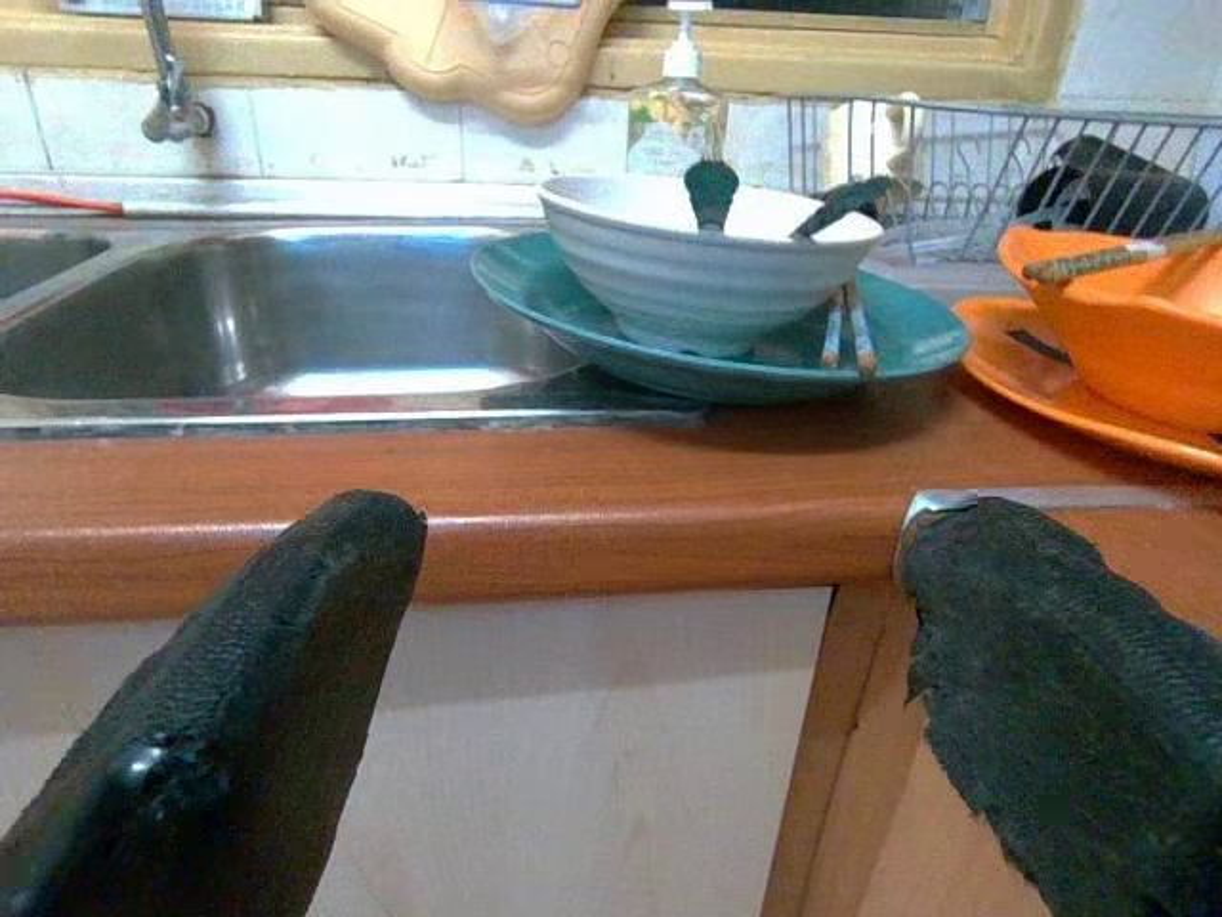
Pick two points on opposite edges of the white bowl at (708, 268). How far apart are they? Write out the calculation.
Real span ≈ 12.1 cm
Endpoints: (562, 252), (841, 284)
Span in pixels = sqrt((841 - 562)^2 + (284 - 252)^2) = 281 px
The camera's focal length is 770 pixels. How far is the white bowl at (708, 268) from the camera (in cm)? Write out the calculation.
Depth = focal length * real span / span in pixels = 770 * 12.1 / 281 = 33.2 cm
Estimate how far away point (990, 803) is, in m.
0.080
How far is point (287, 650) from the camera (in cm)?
6.6
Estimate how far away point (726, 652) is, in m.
0.317
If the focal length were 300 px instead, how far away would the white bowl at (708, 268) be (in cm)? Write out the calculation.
Depth = focal length * real span / span in pixels = 300 * 12.1 / 281 = 12.9 cm
